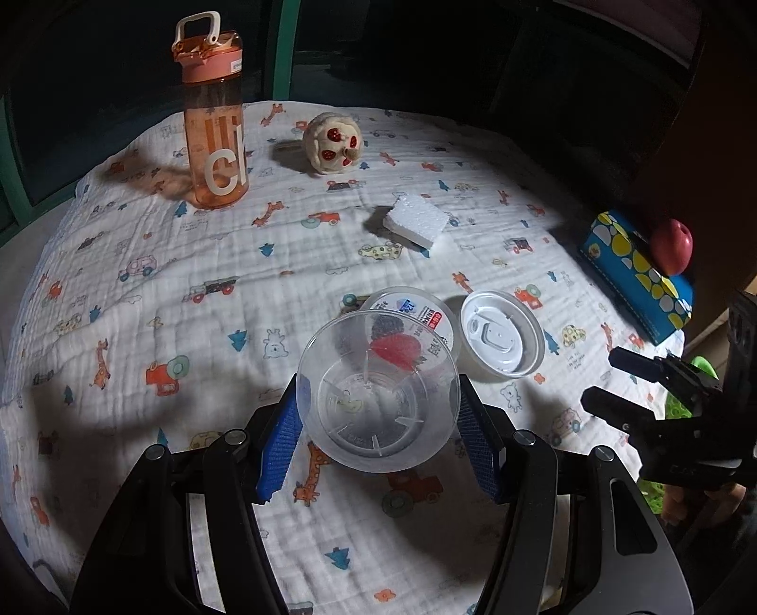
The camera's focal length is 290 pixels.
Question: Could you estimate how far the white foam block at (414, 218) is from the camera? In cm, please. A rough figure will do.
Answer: I'd say 31 cm.

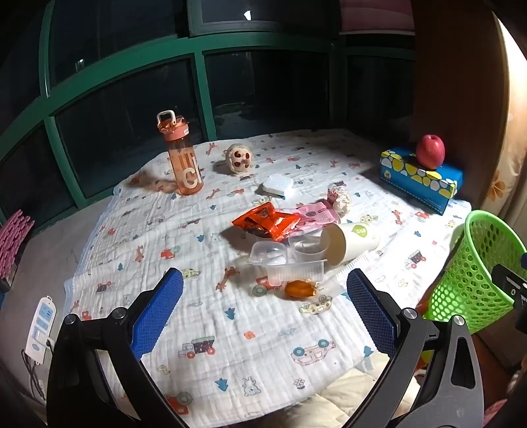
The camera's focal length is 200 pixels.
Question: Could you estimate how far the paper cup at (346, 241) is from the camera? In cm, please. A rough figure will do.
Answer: I'd say 26 cm.

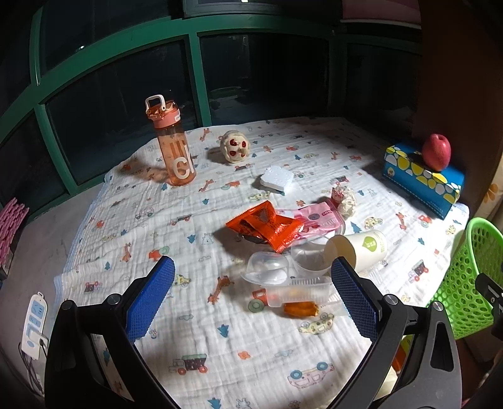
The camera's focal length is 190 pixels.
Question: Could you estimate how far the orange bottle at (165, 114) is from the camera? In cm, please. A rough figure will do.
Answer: I'd say 35 cm.

